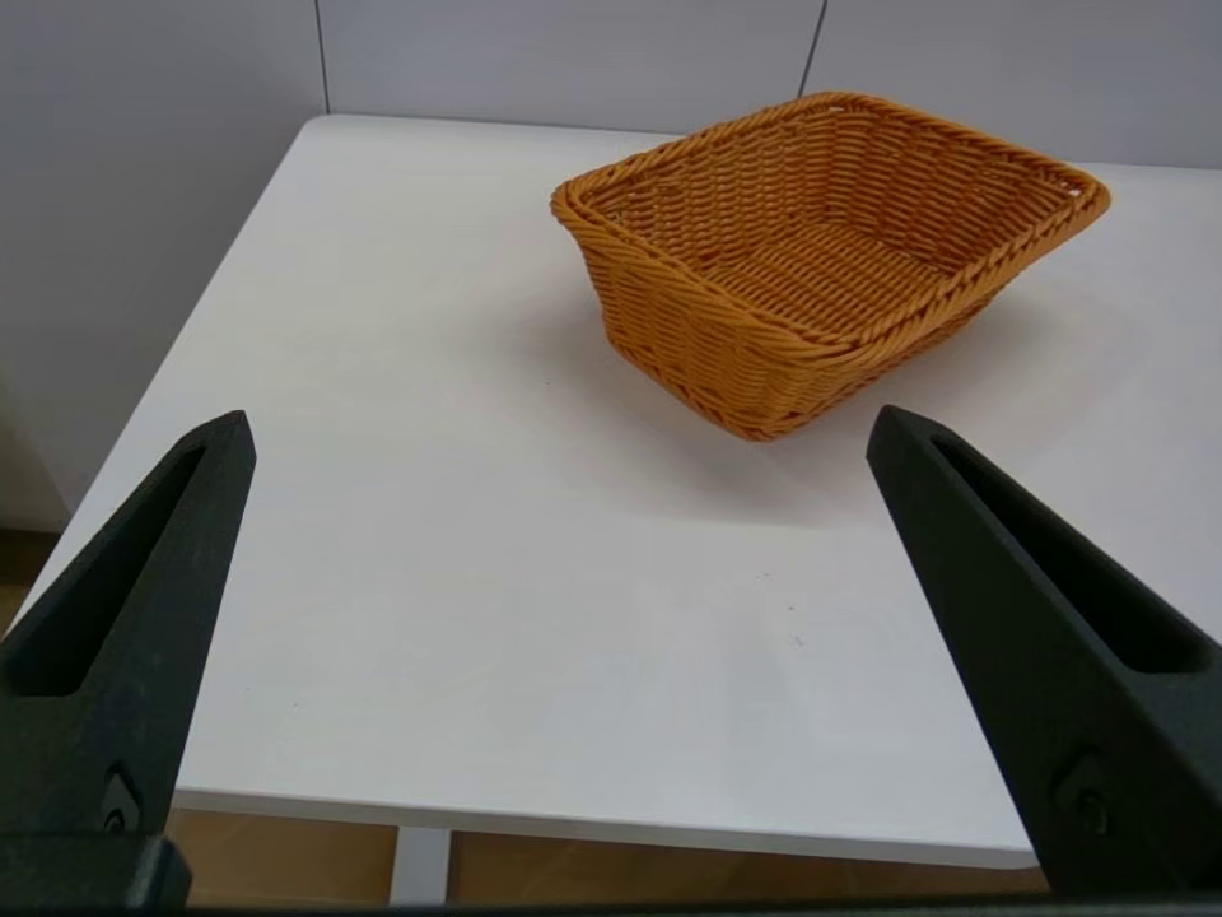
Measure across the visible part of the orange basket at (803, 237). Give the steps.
True span ~ 27.9 cm
Edge pixels: (608, 337), (1030, 151)
Span in pixels = sqrt((1030 - 608)**2 + (337 - 151)**2) = 461 px
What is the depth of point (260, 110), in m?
0.700
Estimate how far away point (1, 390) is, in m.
0.965
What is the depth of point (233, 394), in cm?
43.6
